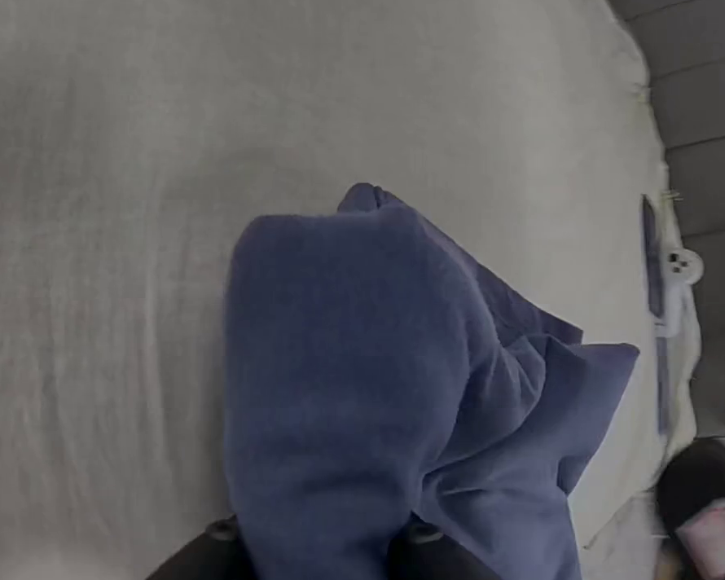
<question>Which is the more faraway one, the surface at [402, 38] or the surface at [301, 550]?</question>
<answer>The surface at [402, 38].</answer>
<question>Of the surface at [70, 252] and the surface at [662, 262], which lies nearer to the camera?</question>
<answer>The surface at [70, 252].</answer>
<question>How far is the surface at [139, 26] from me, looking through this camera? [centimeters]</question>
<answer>10.3 cm.</answer>
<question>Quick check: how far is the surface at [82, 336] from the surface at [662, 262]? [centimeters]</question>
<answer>71.9 cm.</answer>
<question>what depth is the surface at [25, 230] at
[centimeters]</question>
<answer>8.1 cm.</answer>
